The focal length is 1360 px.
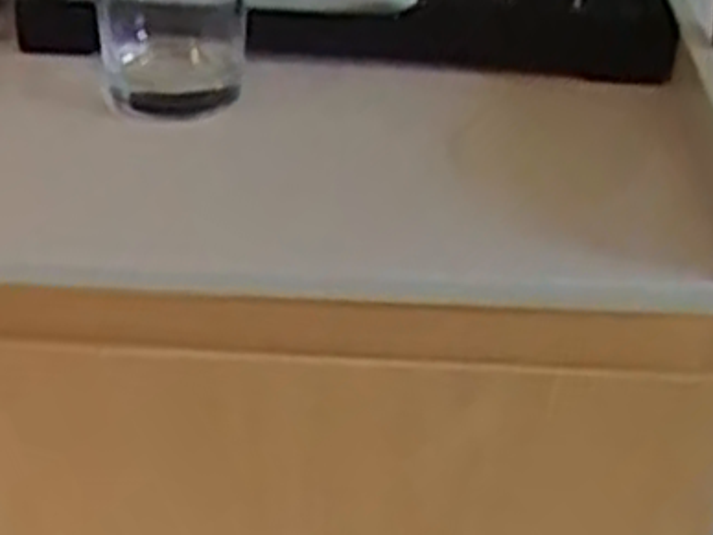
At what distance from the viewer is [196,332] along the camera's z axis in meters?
0.586

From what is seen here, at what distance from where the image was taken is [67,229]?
2.400ft

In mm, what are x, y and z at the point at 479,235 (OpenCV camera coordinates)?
(56, -15, 621)

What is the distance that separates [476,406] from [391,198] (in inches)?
4.61

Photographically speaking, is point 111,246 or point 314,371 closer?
point 314,371

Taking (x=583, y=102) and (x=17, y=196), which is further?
(x=17, y=196)

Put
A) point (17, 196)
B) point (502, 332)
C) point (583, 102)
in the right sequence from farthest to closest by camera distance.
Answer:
point (17, 196) → point (583, 102) → point (502, 332)

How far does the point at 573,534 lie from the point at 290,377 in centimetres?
14.4

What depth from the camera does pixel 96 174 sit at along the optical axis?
0.727 meters

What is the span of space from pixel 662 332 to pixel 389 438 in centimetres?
13.0

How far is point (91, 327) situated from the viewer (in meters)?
0.575

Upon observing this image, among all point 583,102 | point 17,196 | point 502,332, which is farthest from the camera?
point 17,196

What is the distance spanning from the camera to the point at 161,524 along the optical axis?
0.678m

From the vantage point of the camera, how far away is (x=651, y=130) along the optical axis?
0.637 metres

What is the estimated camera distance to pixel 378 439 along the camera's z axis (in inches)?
24.25

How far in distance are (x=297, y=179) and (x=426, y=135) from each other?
2.61 inches

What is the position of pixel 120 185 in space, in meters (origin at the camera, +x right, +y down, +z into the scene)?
(-0.125, -0.043, 0.720)

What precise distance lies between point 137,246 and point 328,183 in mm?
121

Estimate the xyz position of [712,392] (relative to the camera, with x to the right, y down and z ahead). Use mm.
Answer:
(149, 52, 574)

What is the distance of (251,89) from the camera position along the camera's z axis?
2.265 feet

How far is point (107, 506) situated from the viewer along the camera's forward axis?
2.220ft

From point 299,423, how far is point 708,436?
0.597 feet
